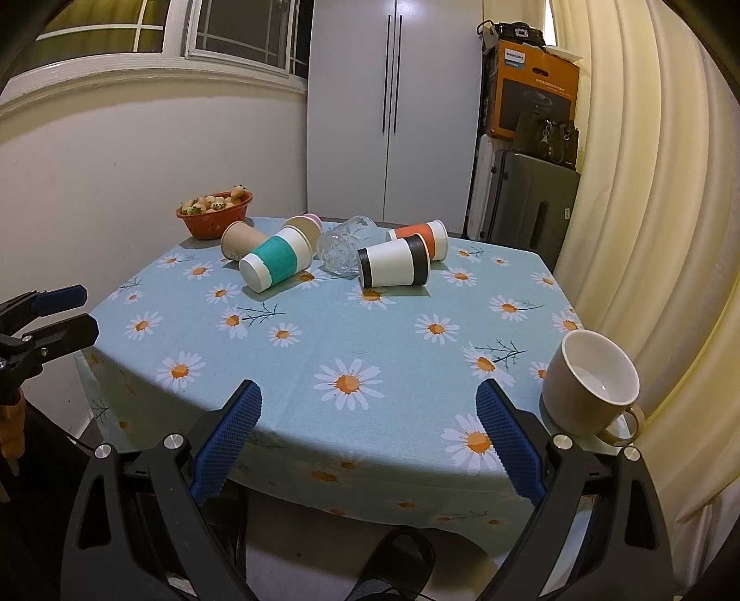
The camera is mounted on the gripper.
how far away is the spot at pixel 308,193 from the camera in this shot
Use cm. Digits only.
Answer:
172
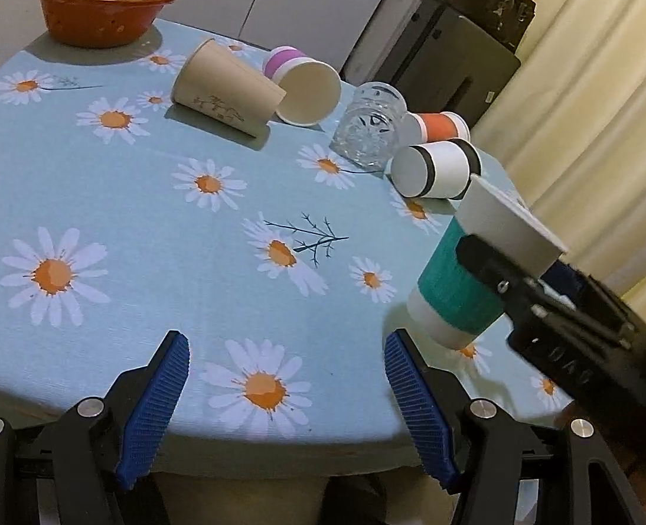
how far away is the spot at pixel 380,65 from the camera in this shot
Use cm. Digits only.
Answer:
135
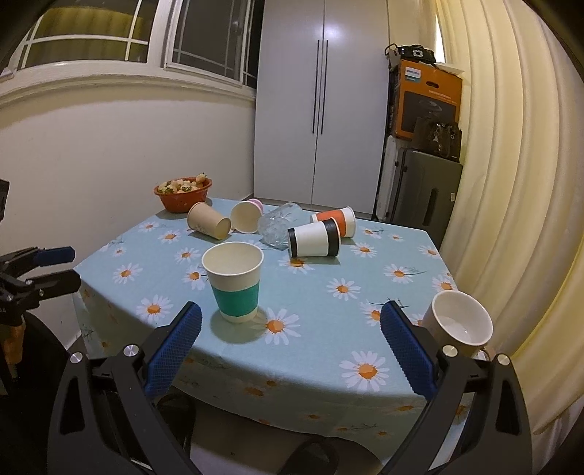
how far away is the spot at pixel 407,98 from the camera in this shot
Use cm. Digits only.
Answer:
102
